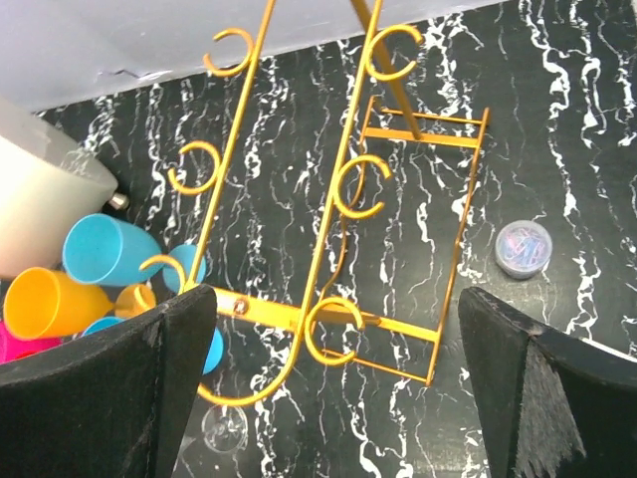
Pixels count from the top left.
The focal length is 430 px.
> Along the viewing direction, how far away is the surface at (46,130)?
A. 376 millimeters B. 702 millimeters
B.
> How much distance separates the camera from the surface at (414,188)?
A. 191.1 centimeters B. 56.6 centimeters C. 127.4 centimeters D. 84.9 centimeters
B.
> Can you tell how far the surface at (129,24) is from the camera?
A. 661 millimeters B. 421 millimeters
A.
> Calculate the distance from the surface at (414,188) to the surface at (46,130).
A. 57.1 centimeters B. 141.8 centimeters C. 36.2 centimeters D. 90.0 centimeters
A.
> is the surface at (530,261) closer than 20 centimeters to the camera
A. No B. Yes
A.
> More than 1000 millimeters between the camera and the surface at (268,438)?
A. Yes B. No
B.
